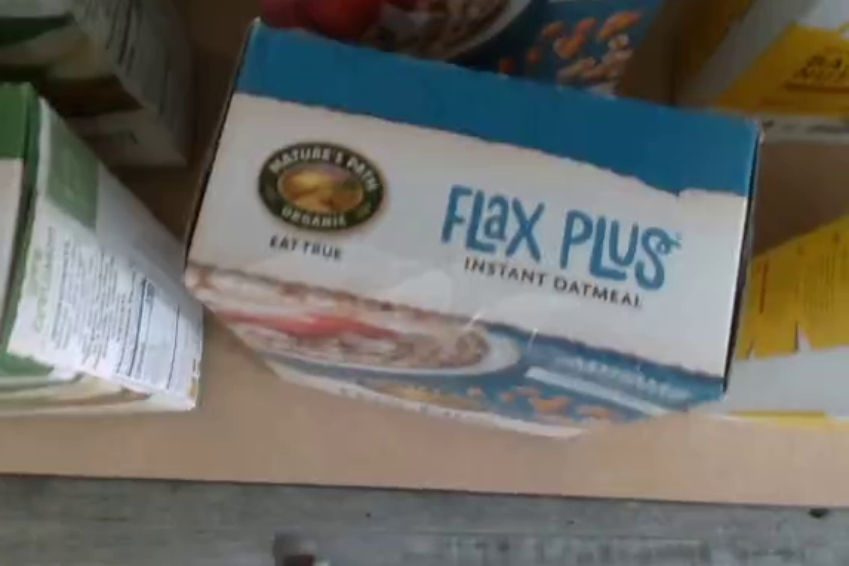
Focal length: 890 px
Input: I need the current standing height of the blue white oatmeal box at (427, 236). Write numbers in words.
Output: twenty-one centimetres
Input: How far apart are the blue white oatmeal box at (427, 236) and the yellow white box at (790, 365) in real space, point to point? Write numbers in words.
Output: sixteen centimetres
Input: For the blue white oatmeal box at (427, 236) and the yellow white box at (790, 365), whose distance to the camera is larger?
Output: the yellow white box
